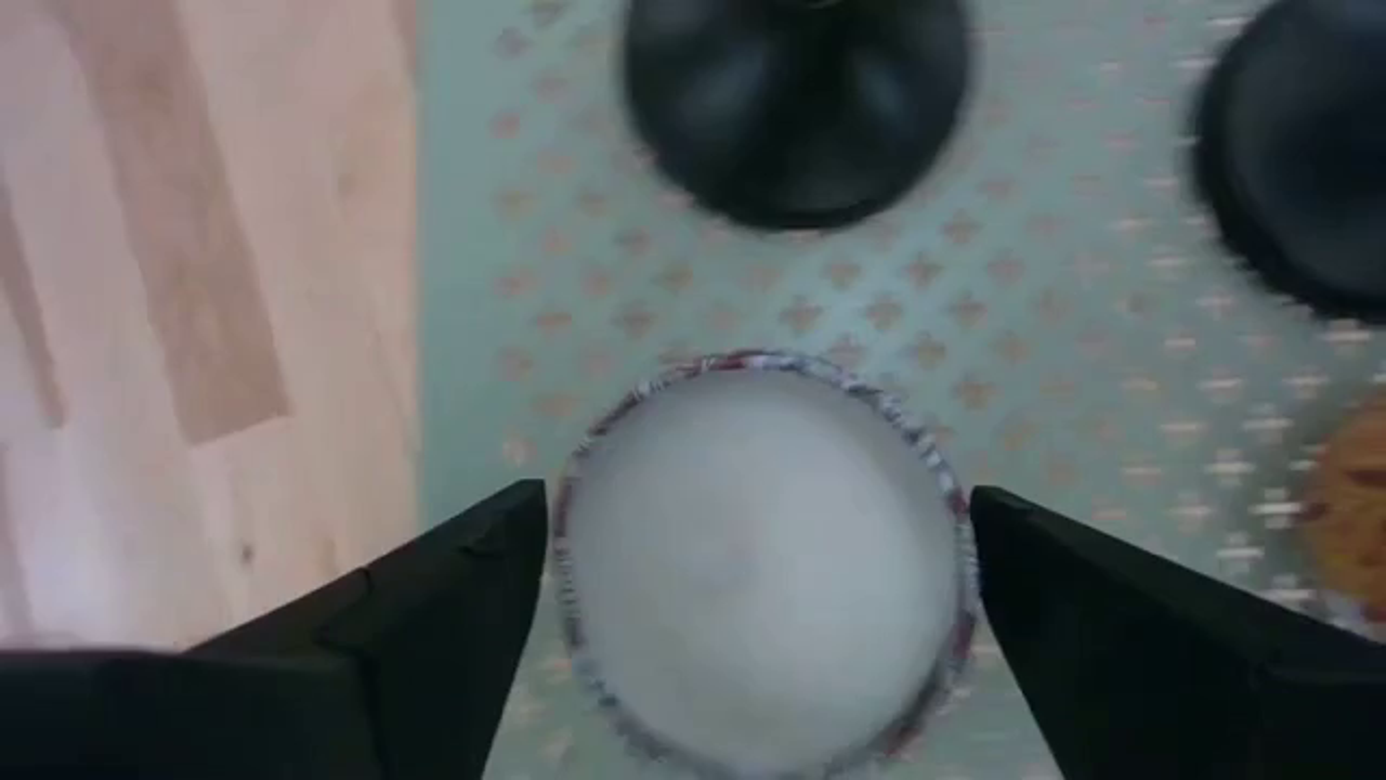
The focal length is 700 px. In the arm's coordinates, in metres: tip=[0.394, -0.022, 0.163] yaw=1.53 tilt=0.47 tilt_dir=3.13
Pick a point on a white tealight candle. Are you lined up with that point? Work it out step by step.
White tealight candle: pixel (756, 568)
Going straight down, the gripper lands at: (762, 512)
Gap right in the image ≈ -0.003 m
Gap up in the image ≈ -0.006 m
Image right, in the arm's axes = (cos(yaw), sin(yaw)) = (cos(1.53), sin(1.53)) = (0.041, 0.999)
Image up, in the arm's axes = (-sin(yaw), cos(yaw)) = (-0.999, 0.041)
Move = gap right · image right + gap up · image up = -0.003 · (0.041, 0.999) + (-0.006) · (-0.999, 0.041) = (0.006, -0.003) m
Target = tip + move = (0.394, -0.022) + (0.006, -0.003) = (0.400, -0.025) m
Distance to move = √(0.006² + (-0.003)²) = 0.007 m
Lined up (within 0.02 m)? 0.007 < 0.02, so yes
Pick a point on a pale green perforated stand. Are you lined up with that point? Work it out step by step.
Pale green perforated stand: pixel (1040, 306)
Going straight down, the gripper lands at: (762, 512)
Gap right in the image ≈ 0.055 m
Gap up in the image ≈ 0.038 m
Image right, in the arm's axes = (cos(yaw), sin(yaw)) = (cos(1.53), sin(1.53)) = (0.041, 0.999)
Image up, in the arm's axes = (-sin(yaw), cos(yaw)) = (-0.999, 0.041)
Move = gap right · image right + gap up · image up = 0.055 · (0.041, 0.999) + 0.038 · (-0.999, 0.041) = (-0.036, 0.057) m
Target = tip + move = (0.394, -0.022) + (-0.036, 0.057) = (0.358, 0.035) m
Distance to move = √((-0.036)² + 0.057²) = 0.067 m
Lined up (within 0.02 m)? 0.067 ≥ 0.02, so no
